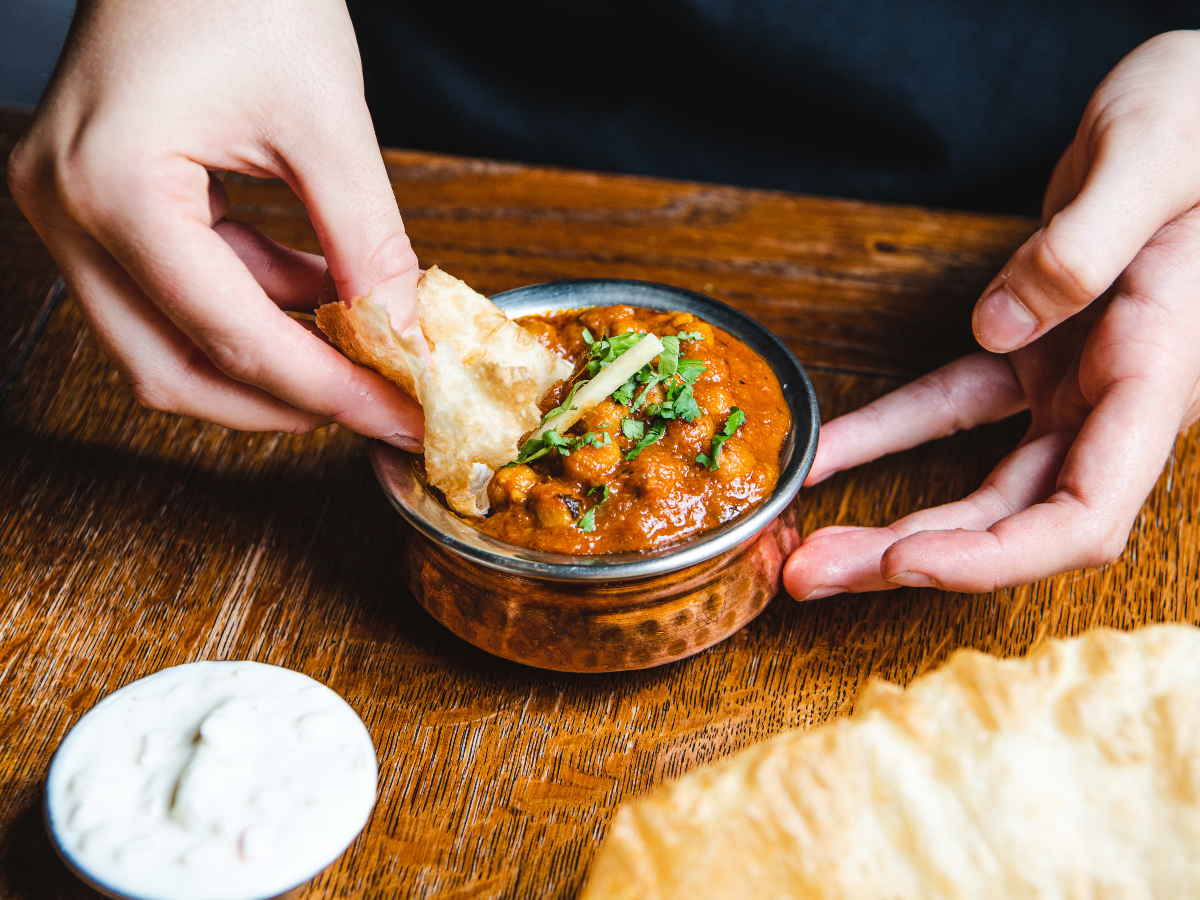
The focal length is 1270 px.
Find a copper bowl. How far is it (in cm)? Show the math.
Position in the image: (608, 585)
Edge pixels: (443, 624), (817, 422)
Size in the image = sqrt((817 - 443)^2 + (624 - 422)^2) = 425 px
Actual size: about 11.5 cm
Distance from the camera = focal length * actual size / size in the image = 1270 * 11.5 / 425 = 34.4 cm
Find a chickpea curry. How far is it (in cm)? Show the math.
Position in the image: (641, 438)
Edge pixels: (478, 527), (768, 366)
Size in the image = sqrt((768 - 478)^2 + (527 - 366)^2) = 332 px
Actual size: about 9.1 cm
Distance from the camera = focal length * actual size / size in the image = 1270 * 9.1 / 332 = 34.8 cm
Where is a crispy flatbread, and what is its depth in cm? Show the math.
Position in the image: (458, 377)
Edge pixels: (327, 276), (516, 454)
Size in the image = sqrt((516 - 327)^2 + (454 - 276)^2) = 260 px
Actual size: about 7.2 cm
Distance from the camera = focal length * actual size / size in the image = 1270 * 7.2 / 260 = 35.2 cm
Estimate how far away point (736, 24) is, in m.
0.47
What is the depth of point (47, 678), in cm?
35.9
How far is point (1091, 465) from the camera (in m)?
0.35
